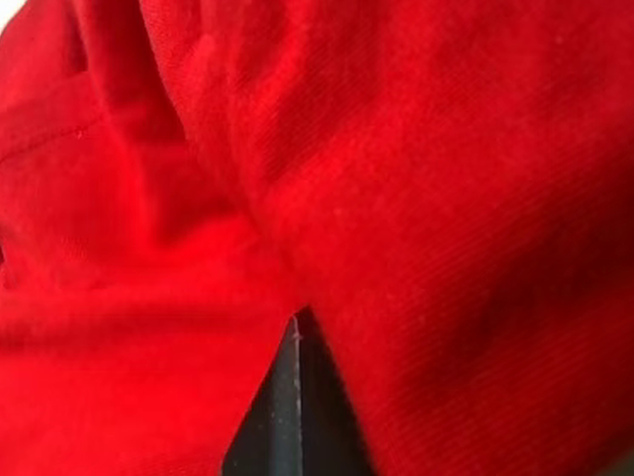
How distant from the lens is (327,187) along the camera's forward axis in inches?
2.95

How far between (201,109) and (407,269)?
49 millimetres

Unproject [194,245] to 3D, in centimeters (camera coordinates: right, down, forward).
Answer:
(-2.4, 0.2, 13.2)

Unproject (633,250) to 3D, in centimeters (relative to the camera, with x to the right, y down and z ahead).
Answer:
(2.8, 0.1, 6.0)

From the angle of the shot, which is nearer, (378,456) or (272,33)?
(378,456)

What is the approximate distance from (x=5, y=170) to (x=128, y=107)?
0.122 ft

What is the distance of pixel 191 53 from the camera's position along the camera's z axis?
0.333ft

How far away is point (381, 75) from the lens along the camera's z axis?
0.256ft

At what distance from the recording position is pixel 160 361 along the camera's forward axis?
0.385 feet

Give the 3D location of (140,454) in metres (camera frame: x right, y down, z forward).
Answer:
(-0.029, 0.035, 0.105)

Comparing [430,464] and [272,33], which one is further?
[272,33]

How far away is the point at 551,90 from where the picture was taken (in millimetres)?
66

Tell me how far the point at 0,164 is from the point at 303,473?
133 mm

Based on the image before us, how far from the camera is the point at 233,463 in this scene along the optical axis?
0.064m

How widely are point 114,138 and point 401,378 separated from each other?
0.108m

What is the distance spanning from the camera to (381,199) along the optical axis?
6.8 cm

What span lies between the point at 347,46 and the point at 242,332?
51mm

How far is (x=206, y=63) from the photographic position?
9.8 centimetres

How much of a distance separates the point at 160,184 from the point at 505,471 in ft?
0.326

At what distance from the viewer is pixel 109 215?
145 millimetres

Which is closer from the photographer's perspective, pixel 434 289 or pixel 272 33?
pixel 434 289
